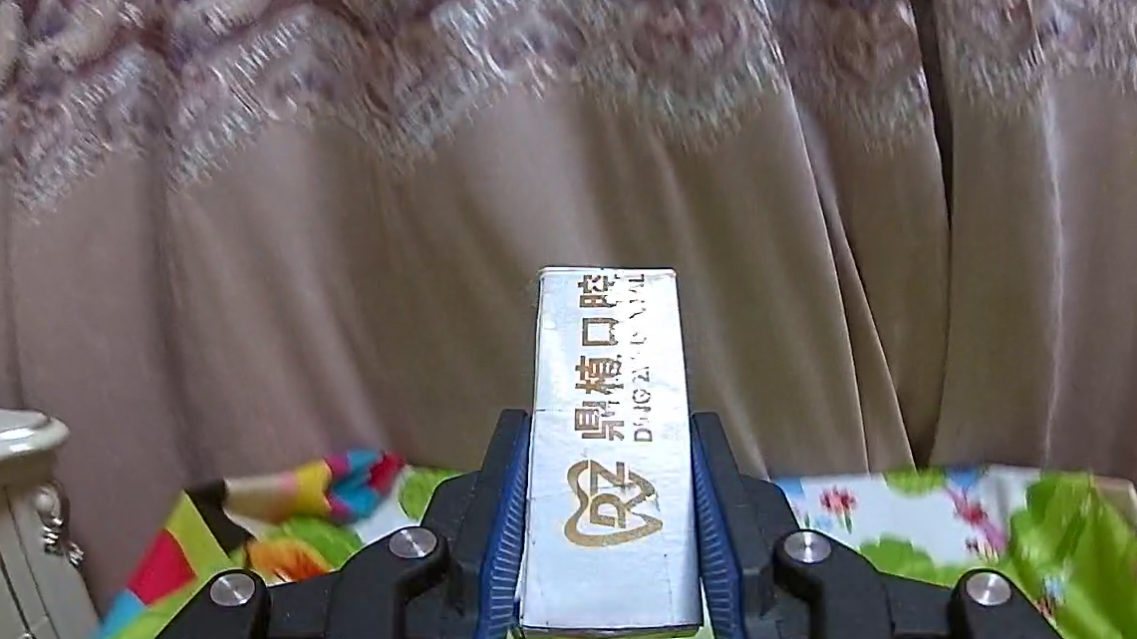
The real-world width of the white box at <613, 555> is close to 3 cm.
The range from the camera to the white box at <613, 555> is 10 cm.
